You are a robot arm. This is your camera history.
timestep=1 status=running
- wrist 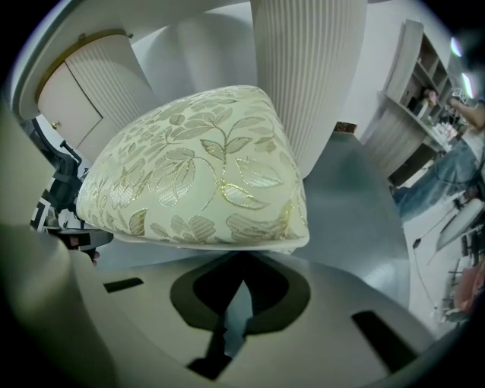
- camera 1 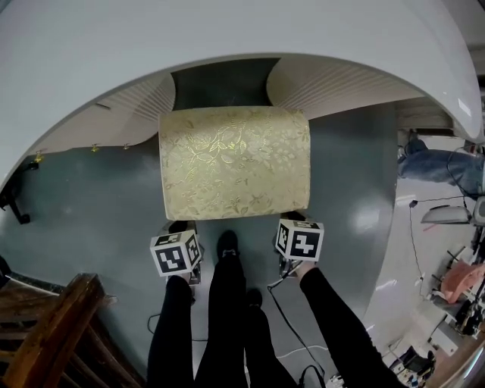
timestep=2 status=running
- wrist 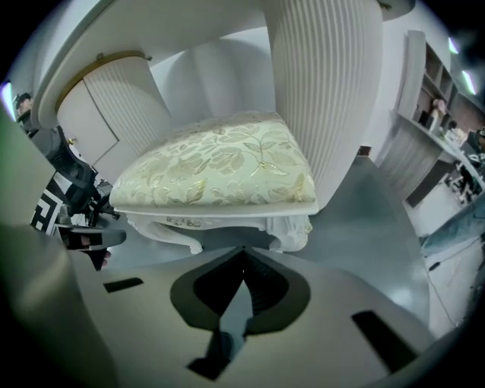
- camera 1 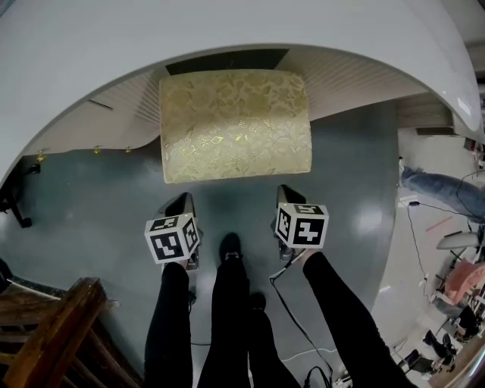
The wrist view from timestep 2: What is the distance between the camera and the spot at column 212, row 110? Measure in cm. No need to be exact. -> 57 cm.
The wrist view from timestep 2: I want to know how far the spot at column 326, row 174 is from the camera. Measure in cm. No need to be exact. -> 33 cm.
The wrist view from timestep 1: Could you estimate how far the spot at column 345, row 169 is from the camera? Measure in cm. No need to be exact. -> 51 cm.
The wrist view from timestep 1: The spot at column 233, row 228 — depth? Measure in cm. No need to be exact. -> 8 cm.
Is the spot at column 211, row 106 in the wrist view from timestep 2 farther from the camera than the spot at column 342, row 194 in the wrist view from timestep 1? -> Yes.
